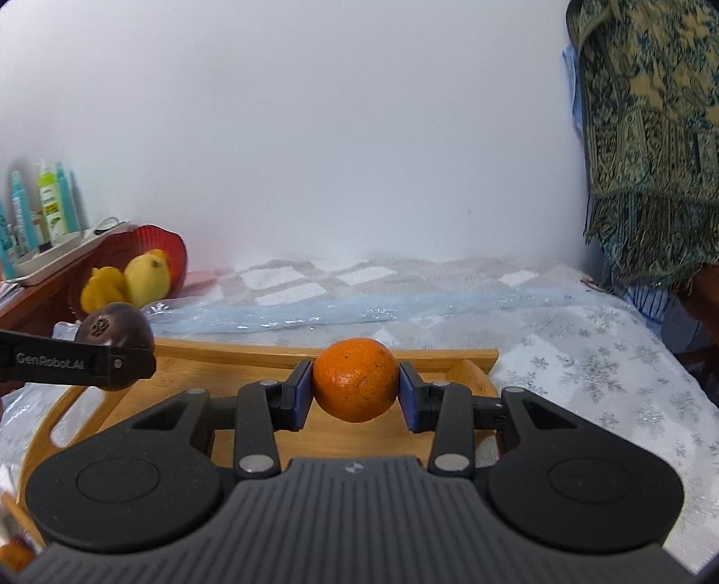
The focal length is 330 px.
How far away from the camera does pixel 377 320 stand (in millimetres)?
373

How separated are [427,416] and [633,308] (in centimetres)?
45.0

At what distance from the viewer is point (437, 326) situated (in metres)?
0.352

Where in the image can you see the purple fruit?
[118,330]

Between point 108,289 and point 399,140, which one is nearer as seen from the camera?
point 108,289

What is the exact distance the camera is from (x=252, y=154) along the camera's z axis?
56.2cm

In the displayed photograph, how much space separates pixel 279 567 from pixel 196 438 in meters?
0.044

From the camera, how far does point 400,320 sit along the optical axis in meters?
0.372

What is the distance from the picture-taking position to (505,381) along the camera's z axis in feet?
0.844

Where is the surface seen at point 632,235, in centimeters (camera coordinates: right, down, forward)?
(41.2, -7.5, 36.8)

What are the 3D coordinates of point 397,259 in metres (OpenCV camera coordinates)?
(0.075, -0.047, 0.595)

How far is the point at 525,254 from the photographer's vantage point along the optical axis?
0.581 m

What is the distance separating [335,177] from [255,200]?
15.9cm

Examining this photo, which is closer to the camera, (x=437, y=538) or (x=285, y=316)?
(x=437, y=538)

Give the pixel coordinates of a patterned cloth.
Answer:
(651,135)

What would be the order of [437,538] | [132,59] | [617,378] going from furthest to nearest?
[132,59]
[617,378]
[437,538]

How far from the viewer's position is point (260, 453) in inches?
2.38

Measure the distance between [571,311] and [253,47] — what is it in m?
0.653

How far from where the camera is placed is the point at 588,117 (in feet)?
1.376
